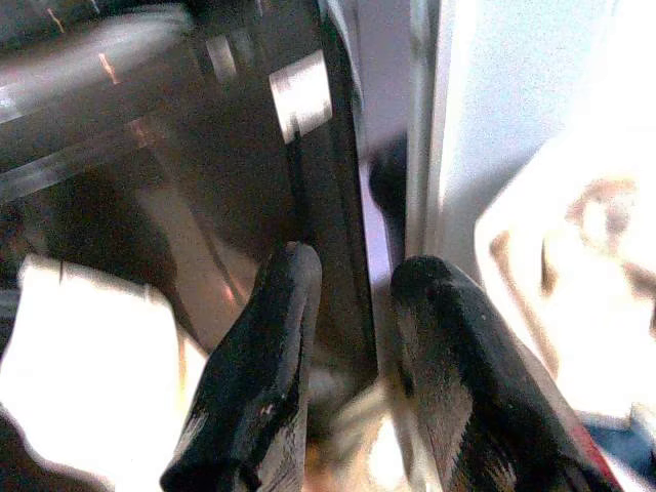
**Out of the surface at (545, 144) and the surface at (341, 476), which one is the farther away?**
surface at (341, 476)

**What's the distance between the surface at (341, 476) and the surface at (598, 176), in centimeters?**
79.3

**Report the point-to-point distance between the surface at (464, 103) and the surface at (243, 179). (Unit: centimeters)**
24.6

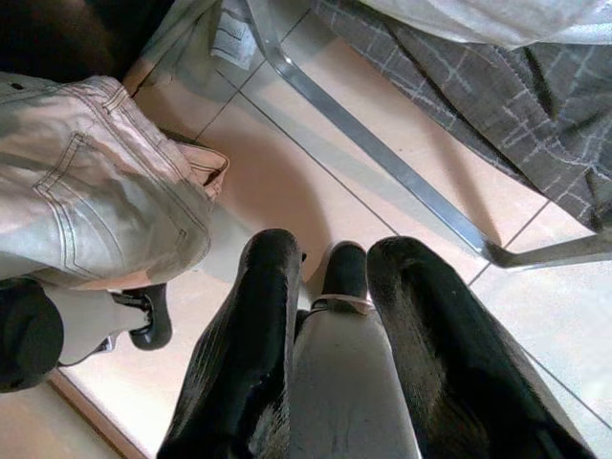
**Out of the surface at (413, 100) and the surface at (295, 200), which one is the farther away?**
surface at (295, 200)

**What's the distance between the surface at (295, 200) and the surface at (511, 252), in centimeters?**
35.4

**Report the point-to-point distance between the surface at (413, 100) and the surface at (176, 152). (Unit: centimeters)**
35.3

